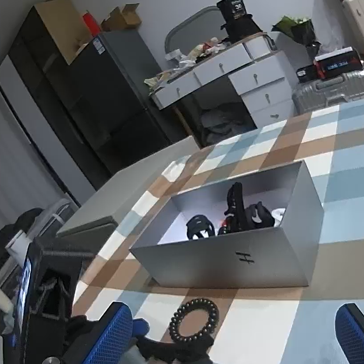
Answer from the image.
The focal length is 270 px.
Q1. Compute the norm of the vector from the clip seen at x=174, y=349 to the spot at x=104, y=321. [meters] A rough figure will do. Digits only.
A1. 0.14

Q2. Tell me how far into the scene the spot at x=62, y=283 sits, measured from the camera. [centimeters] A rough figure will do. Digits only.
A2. 13

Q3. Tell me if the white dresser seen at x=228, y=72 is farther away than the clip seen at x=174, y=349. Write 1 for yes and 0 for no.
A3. 1

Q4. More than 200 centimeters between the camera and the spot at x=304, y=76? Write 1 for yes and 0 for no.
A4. 0

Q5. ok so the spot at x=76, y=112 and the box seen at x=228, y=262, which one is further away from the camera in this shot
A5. spot at x=76, y=112

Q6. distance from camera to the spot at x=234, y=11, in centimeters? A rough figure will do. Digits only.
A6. 148

